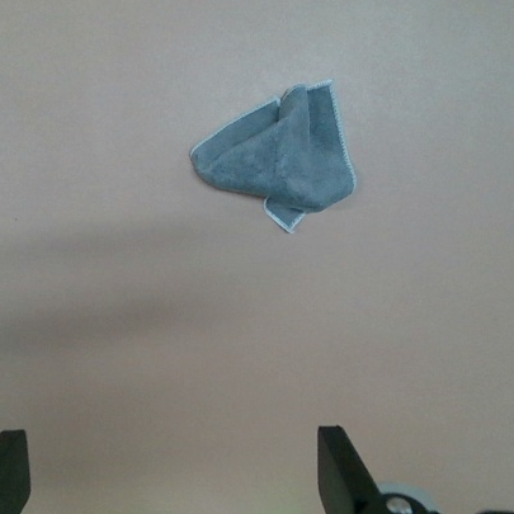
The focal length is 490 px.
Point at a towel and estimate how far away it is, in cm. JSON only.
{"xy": [279, 152], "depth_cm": 53.2}
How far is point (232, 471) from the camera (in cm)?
67.0
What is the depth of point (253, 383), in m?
0.65
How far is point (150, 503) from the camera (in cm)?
68.2
